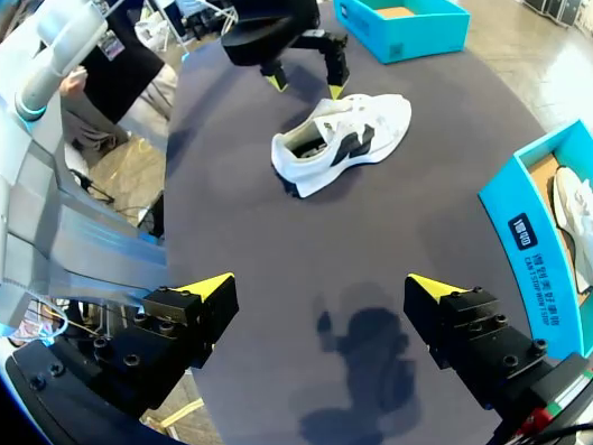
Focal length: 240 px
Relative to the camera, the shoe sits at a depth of thirty-seven centimetres.
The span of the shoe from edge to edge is thirteen centimetres.
